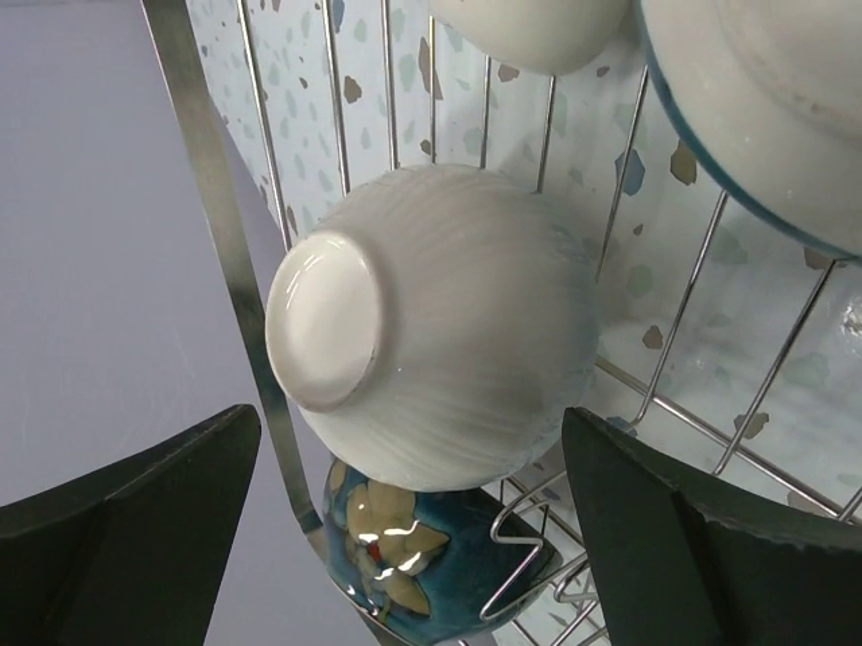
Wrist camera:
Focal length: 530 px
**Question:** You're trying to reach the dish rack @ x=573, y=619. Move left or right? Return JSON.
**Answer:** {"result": "right"}

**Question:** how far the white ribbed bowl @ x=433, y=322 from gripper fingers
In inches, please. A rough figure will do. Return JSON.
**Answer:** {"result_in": 1}

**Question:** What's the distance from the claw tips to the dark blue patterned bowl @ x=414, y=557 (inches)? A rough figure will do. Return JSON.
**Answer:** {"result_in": 3}

